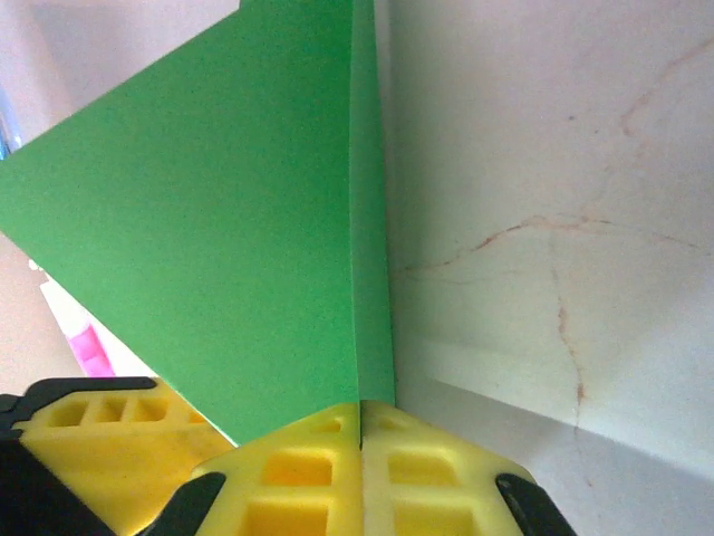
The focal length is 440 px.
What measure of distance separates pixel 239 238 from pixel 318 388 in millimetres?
42

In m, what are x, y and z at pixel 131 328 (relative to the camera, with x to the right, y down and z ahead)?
(-0.059, 0.016, 0.115)

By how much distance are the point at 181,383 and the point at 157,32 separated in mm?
110

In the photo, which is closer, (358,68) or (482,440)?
(358,68)

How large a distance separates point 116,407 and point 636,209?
0.512ft

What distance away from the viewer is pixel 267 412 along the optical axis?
115 millimetres

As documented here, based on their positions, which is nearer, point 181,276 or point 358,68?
point 358,68

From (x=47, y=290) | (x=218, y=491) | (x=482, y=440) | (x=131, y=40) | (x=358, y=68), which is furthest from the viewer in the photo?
(x=47, y=290)

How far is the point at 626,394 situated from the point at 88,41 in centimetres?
22.2

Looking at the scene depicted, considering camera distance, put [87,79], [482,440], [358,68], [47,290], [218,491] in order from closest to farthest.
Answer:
1. [218,491]
2. [358,68]
3. [482,440]
4. [87,79]
5. [47,290]

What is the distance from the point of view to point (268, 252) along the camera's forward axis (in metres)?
0.10

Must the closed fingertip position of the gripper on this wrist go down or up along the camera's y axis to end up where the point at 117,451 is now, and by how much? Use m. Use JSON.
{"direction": "down", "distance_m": 0.023}

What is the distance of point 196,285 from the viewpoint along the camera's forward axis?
10.9cm

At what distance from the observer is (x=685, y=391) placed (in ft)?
0.23

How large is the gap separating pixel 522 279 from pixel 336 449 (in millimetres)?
46

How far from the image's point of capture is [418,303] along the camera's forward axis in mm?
106

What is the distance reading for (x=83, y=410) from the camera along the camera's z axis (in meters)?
0.14

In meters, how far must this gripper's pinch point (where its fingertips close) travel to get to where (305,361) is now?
0.02

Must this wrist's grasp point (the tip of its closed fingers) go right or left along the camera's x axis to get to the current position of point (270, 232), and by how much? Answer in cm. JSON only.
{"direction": "left", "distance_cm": 2.1}

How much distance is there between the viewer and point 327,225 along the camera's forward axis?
0.10 metres

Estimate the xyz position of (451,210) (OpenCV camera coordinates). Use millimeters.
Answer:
(19, -12, 88)

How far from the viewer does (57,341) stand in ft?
2.03

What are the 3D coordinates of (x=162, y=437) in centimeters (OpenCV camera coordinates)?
(-5.9, 5.2, 13.4)

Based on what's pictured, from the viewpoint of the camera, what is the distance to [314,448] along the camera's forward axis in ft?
0.23

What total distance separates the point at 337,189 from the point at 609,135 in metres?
0.05

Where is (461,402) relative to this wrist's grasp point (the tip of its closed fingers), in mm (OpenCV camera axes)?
(25, 0, 16)

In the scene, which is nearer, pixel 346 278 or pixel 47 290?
pixel 346 278
